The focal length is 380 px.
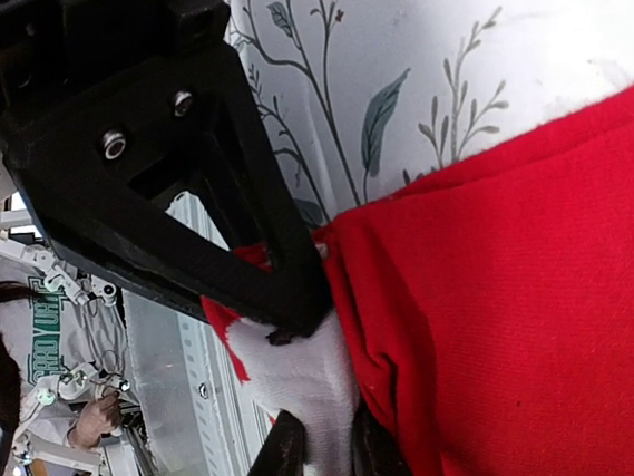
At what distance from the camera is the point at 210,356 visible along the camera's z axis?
0.202m

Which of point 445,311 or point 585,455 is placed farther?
point 445,311

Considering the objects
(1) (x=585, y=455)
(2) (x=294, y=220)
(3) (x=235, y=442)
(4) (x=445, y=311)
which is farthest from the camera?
(3) (x=235, y=442)

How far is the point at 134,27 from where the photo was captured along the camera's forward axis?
0.071m

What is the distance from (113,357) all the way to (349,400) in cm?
105.0

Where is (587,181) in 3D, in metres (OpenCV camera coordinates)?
(0.045, -0.009, 0.051)

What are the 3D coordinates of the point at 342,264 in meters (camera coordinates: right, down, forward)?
(0.006, 0.007, 0.094)

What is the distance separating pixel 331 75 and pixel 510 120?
61 millimetres

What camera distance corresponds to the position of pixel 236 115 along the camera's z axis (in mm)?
94

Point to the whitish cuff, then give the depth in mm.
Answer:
[295,367], 85 mm

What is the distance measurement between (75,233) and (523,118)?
0.359 feet

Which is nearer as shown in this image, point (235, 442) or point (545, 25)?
point (545, 25)

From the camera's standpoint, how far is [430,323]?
0.259 feet

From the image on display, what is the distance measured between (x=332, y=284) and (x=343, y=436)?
3.7 centimetres

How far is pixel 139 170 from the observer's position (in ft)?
0.286

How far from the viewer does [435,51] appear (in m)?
0.077

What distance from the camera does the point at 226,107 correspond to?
0.306 ft

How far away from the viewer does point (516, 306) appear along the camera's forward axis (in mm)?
63
